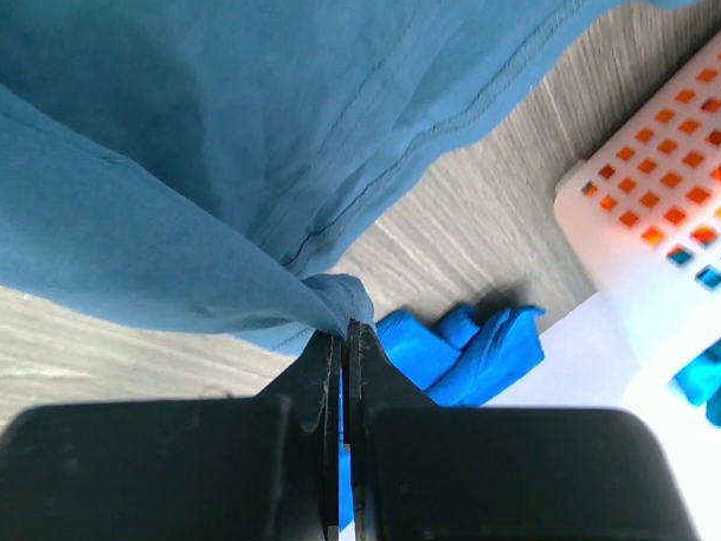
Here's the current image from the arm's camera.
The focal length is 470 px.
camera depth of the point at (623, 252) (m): 0.193
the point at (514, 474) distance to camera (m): 0.031
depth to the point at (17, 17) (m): 0.111
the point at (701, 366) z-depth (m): 0.215
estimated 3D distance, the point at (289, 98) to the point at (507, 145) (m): 0.103
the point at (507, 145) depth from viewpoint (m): 0.206
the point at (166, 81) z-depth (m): 0.136
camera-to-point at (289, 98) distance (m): 0.154
